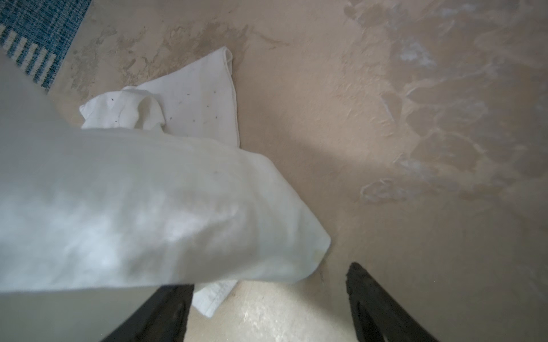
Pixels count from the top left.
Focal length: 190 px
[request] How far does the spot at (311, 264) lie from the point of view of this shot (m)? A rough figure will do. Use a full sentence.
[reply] In this image, the depth of the spot at (311, 264) is roughly 0.12 m.
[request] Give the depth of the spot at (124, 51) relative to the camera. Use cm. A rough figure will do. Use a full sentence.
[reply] The spot at (124, 51) appears at a camera distance of 28 cm.
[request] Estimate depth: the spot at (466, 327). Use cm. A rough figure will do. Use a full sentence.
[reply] The z-distance from the camera to the spot at (466, 327) is 9 cm.
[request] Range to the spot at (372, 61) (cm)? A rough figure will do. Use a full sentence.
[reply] Relative to the camera, the spot at (372, 61) sits at a depth of 14 cm.
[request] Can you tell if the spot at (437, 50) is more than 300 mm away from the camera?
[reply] No.
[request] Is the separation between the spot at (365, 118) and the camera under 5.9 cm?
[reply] No.
